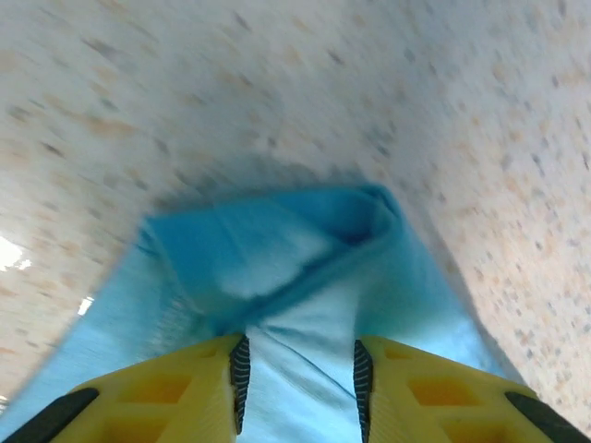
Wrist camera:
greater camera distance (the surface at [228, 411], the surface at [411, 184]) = the surface at [411, 184]
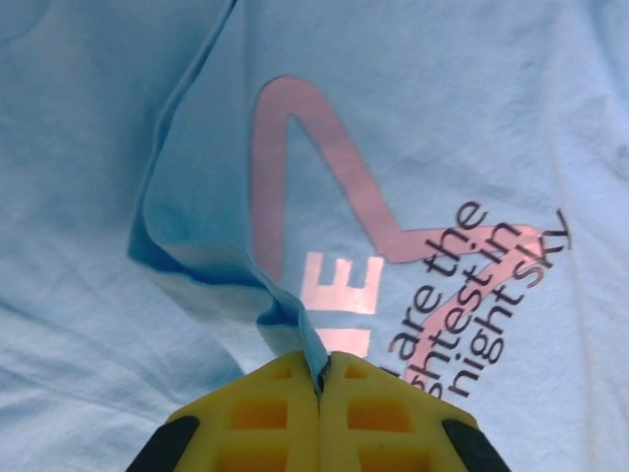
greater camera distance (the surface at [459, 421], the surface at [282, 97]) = the surface at [282, 97]
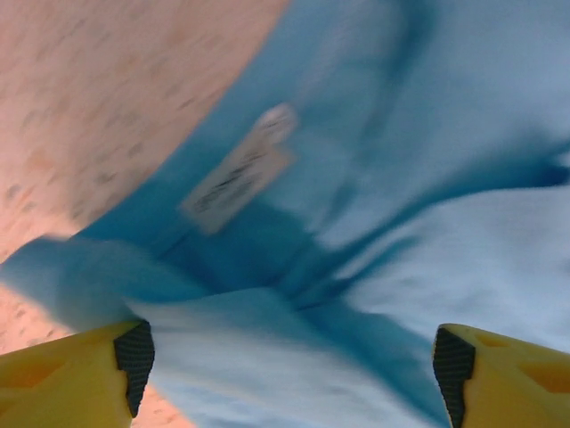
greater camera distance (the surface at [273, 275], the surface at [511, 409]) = the surface at [273, 275]
